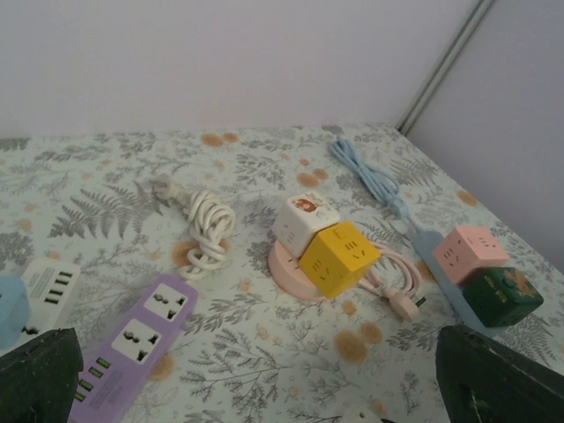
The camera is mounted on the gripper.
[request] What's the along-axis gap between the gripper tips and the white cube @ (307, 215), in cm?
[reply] Around 33.8 centimetres.
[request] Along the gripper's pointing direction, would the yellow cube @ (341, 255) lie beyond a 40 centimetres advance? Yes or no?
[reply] No.
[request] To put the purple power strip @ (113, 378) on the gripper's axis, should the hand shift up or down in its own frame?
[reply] Down.
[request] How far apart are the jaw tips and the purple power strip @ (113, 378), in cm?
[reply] Around 27.4 centimetres.
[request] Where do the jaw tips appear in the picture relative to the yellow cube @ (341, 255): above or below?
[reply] Below.
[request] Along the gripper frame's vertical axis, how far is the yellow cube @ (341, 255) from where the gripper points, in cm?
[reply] Down 15.0 centimetres.
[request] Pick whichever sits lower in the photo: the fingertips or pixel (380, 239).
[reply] The fingertips.
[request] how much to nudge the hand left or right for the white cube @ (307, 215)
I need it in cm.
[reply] Right 6.4 centimetres.
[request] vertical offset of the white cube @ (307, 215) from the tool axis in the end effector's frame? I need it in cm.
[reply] Down 12.5 centimetres.
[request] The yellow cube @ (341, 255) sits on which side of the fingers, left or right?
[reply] Right.
